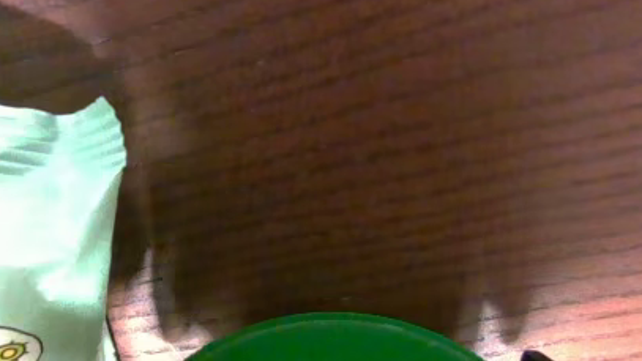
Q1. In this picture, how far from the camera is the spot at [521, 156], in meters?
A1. 0.084 m

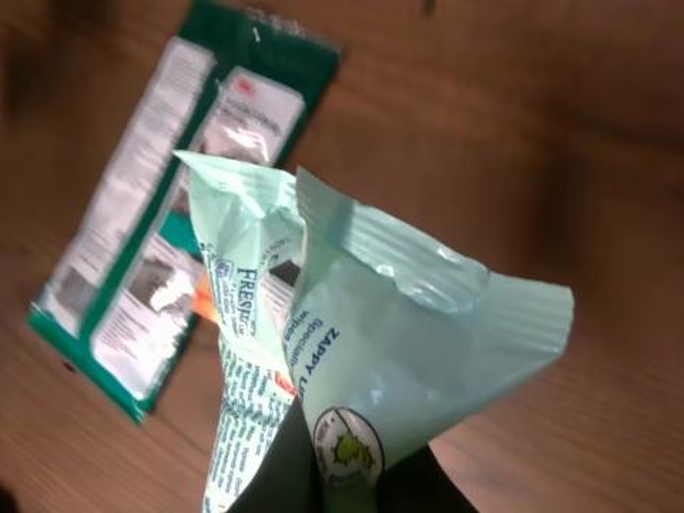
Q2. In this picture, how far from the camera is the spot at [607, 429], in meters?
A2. 0.245 m

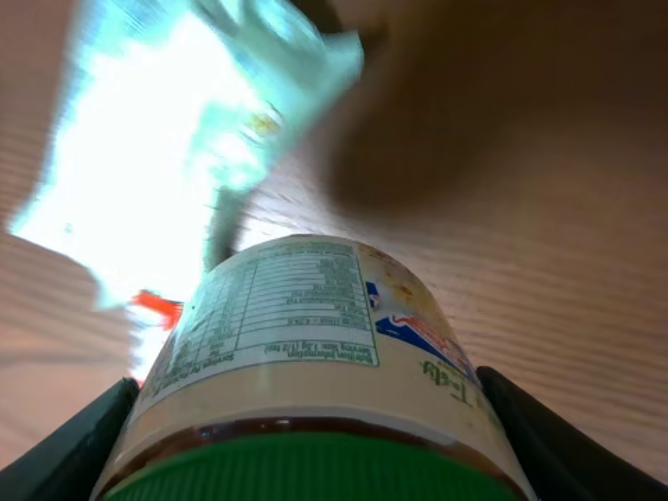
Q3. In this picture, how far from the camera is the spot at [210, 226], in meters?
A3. 0.146 m

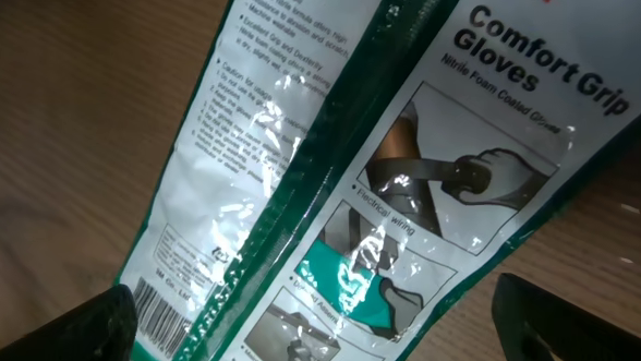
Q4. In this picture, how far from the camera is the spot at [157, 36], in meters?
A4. 0.155 m

